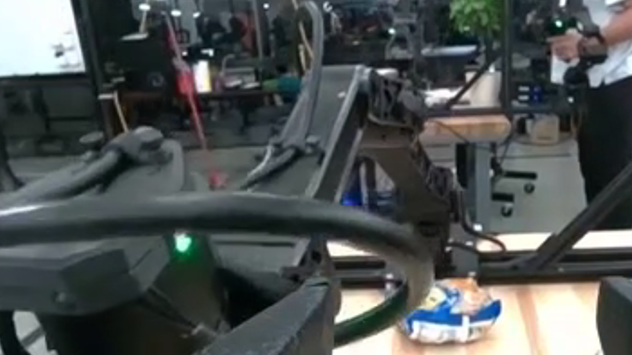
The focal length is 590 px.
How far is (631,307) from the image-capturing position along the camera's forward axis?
0.083 metres

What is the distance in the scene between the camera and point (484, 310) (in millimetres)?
650

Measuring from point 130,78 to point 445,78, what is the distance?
2920mm

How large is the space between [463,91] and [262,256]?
6.548ft

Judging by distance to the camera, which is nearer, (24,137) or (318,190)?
(318,190)

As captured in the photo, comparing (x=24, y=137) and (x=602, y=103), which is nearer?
(x=602, y=103)

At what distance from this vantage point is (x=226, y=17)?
14.332 ft

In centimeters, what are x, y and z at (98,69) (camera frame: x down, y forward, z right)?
(-79.3, 464.9, -156.9)

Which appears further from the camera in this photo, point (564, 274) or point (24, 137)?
point (24, 137)

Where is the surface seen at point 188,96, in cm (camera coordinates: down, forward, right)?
(-58.1, 444.5, -88.9)

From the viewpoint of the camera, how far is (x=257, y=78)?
436.7 cm

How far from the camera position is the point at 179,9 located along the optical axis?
4439 mm

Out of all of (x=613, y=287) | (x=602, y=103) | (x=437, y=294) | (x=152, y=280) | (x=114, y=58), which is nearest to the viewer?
(x=613, y=287)

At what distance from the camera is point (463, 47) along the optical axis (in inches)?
91.92

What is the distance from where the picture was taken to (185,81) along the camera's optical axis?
14.454 ft

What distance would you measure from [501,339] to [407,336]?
0.365 ft

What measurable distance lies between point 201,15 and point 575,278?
403.6cm

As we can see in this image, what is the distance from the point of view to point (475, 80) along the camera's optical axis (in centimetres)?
219.8

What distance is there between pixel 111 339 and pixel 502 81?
2122 mm

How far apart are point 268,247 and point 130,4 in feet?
15.026

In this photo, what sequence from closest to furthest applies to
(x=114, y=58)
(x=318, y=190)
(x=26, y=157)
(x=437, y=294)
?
1. (x=318, y=190)
2. (x=437, y=294)
3. (x=114, y=58)
4. (x=26, y=157)

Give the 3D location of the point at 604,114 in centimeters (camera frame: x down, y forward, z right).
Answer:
(-25.6, 218.6, 114.6)

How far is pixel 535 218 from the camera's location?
312.6cm
